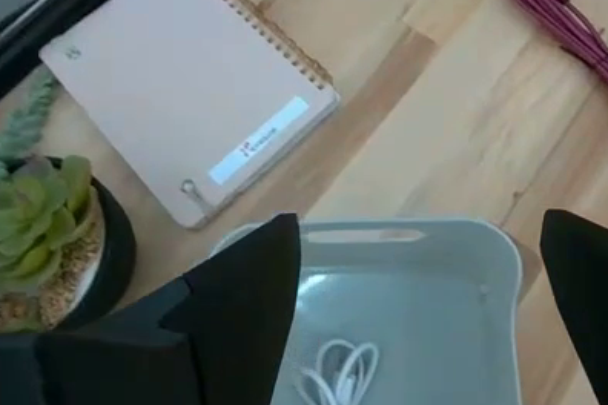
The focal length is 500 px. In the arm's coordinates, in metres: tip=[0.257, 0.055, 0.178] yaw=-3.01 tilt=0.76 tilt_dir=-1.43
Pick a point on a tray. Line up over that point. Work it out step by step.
Tray: at (409, 283)
Where the gripper would land: (398, 313)
Error right in the image ≈ 0.006 m
Error up in the image ≈ 0.016 m
Image right, in the arm's axes = (cos(yaw), sin(yaw)) = (cos(-3.01), sin(-3.01)) = (-0.991, -0.131)
Image up, in the arm's axes = (-sin(yaw), cos(yaw)) = (0.131, -0.991)
Move = error right × image right + error up × image up = 0.006 × (-0.991, -0.131) + 0.016 × (0.131, -0.991) = (-0.004, -0.017) m
Target = tip + move = (0.257, 0.055) + (-0.004, -0.017) = (0.253, 0.038) m
Length of the move = √((-0.004)² + (-0.017)²) = 0.017 m
Lined up to begin with (within 0.02 m)? 0.017 < 0.02, so yes
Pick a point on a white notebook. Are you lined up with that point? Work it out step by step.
White notebook: at (201, 91)
Where the gripper would land: (398, 313)
Error right in the image ≈ -0.131 m
Error up in the image ≈ 0.144 m
Image right, in the arm's axes = (cos(yaw), sin(yaw)) = (cos(-3.01), sin(-3.01)) = (-0.991, -0.131)
Image up, in the arm's axes = (-sin(yaw), cos(yaw)) = (0.131, -0.991)
Move = error right × image right + error up × image up = -0.131 × (-0.991, -0.131) + 0.144 × (0.131, -0.991) = (0.149, -0.126) m
Target = tip + move = (0.257, 0.055) + (0.149, -0.126) = (0.406, -0.071) m
Length of the move = √(0.149² + (-0.126)²) = 0.195 m
Lined up (within 0.02 m)? 0.195 ≥ 0.02, so no
